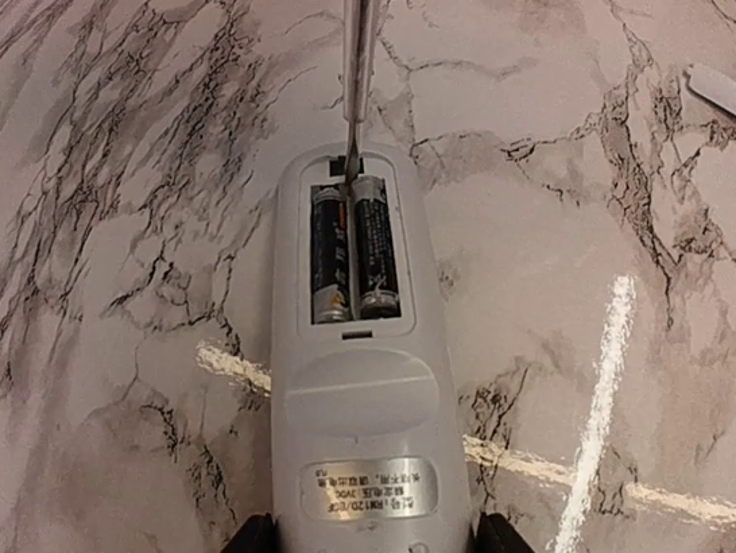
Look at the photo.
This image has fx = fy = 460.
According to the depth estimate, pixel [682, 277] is 0.130 m from the camera.
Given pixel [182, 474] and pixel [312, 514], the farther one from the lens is pixel [182, 474].
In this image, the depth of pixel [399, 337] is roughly 0.105 m.
